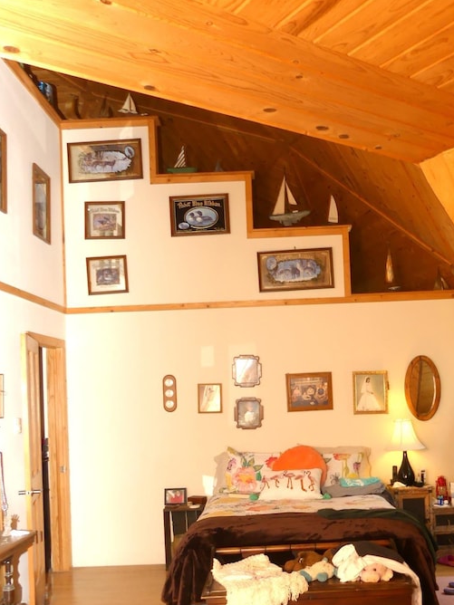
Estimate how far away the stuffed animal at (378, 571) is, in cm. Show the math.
Edge pixels: (360, 573), (393, 572)
Real size ≈ 18.3 cm
Size in the image = √((393 - 360)² + (573 - 572)²) = 33 px
Focal length ≈ 700 px
Depth = focal length × real size / size in the image = 700 × 18.3 / 33 = 388.2 cm
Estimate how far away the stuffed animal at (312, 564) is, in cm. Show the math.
Edge pixels: (289, 560), (329, 579)
Real size ≈ 26.0 cm
Size in the image = √((329 - 289)² + (579 - 560)²) = 44 px
Depth = focal length × real size / size in the image = 700 × 26.0 / 44 = 413.6 cm
